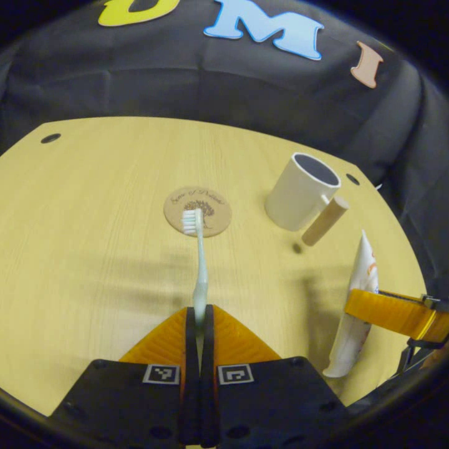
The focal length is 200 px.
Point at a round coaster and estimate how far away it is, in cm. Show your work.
Pixel: (189, 198)
Edges: (164, 205), (231, 216)
Size in pixels = √((231 − 164)² + (216 − 205)²) = 68 px
True size ≈ 9.6 cm
Distance = focal length × true size ÷ size in pixels = 200 × 9.6 ÷ 68 = 28.2 cm
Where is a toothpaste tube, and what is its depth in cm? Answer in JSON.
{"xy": [352, 328], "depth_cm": 12.6}
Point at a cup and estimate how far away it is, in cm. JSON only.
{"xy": [308, 183], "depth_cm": 22.1}
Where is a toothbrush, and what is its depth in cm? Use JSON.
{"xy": [200, 290], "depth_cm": 14.2}
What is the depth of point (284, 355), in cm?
16.8
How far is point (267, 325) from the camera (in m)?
0.19
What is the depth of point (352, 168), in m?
0.53
